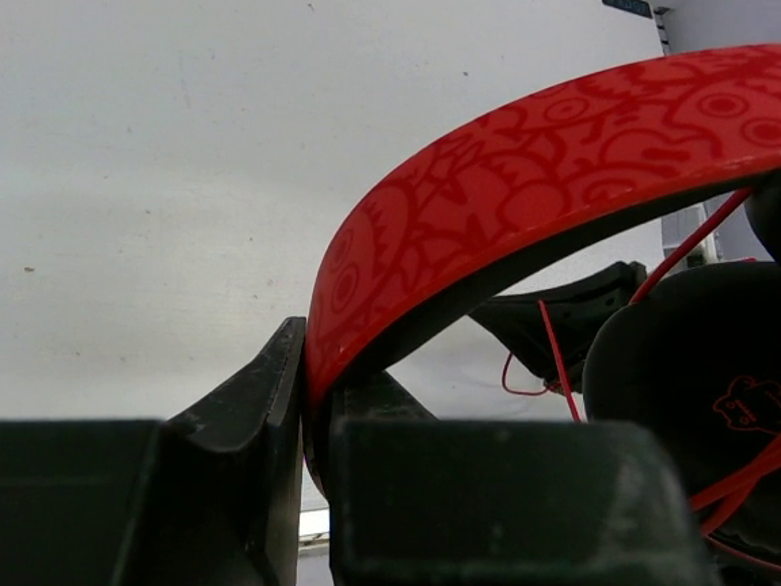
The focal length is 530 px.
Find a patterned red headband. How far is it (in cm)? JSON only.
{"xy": [532, 172], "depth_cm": 7.7}
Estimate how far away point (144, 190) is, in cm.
48.2
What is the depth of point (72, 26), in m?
0.497
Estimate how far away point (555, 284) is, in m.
0.625
